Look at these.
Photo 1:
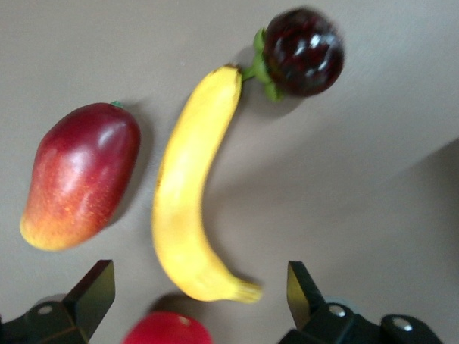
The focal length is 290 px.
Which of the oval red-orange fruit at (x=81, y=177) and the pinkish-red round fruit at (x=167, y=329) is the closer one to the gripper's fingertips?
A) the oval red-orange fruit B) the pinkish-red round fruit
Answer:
B
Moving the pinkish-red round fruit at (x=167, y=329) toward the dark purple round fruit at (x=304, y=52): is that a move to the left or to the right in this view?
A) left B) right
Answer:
B
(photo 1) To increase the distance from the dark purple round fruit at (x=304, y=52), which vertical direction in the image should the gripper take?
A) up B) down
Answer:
B
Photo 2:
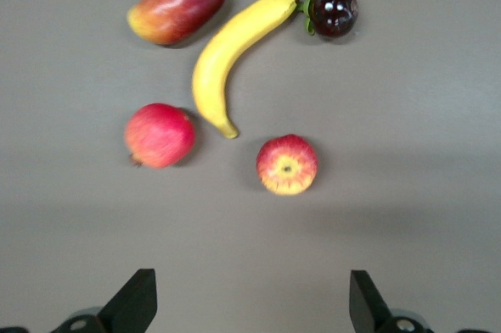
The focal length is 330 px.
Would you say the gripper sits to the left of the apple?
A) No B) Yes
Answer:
B
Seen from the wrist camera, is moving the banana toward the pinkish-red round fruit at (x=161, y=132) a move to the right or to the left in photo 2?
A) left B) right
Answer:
A
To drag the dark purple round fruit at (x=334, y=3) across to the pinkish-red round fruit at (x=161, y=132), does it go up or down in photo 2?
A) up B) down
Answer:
B
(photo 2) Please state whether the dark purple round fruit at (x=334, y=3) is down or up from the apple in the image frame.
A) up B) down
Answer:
A
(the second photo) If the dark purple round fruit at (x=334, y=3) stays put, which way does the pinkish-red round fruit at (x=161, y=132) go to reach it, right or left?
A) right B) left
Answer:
A
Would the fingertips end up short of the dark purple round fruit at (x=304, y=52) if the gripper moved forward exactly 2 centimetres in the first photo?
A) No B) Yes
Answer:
B
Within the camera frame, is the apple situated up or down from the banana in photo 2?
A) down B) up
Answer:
A
